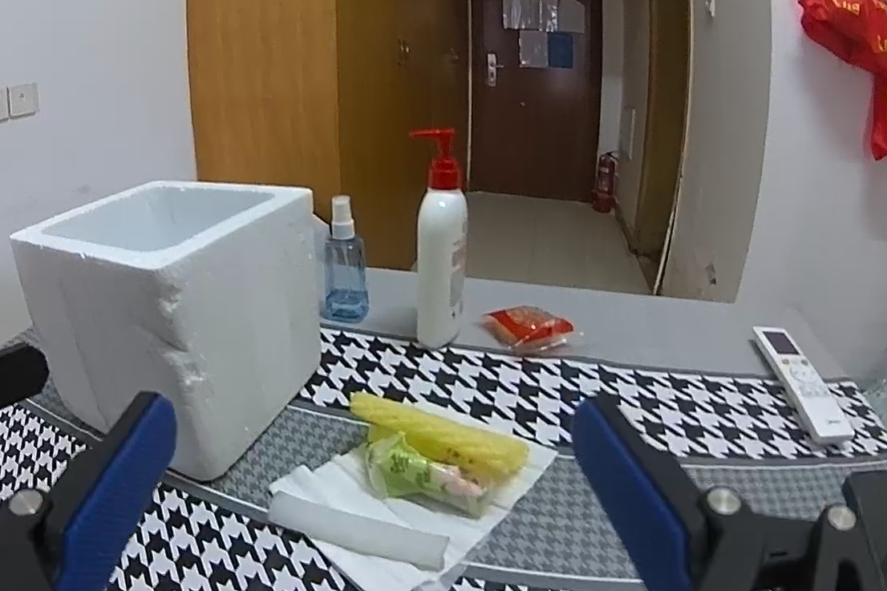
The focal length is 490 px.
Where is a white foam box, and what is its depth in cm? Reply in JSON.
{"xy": [179, 321], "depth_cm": 25.4}
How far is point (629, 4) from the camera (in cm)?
275.0
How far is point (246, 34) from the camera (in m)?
1.487
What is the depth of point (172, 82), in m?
1.541
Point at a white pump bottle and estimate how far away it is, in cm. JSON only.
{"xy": [443, 257], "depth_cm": 42.7}
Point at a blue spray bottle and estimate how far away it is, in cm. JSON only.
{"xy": [345, 273], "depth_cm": 50.1}
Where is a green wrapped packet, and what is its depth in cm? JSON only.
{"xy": [425, 478], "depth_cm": 26.9}
